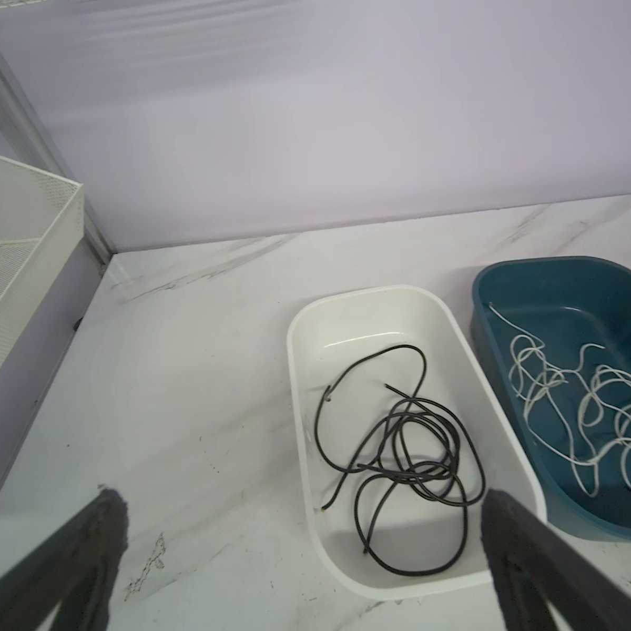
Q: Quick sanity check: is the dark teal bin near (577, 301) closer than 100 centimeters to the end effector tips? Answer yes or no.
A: Yes
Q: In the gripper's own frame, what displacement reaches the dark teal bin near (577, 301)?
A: Right 30.5 centimeters, down 8.1 centimeters, forward 29.2 centimeters
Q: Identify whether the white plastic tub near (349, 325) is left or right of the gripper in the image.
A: right
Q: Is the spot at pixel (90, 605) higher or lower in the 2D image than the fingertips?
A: Lower
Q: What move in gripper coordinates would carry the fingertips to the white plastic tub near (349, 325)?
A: Right 5.2 centimeters, down 10.5 centimeters, forward 28.7 centimeters
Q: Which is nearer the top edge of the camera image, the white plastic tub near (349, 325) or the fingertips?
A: The white plastic tub near (349, 325)
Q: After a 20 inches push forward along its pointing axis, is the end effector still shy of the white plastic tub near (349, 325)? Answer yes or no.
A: No
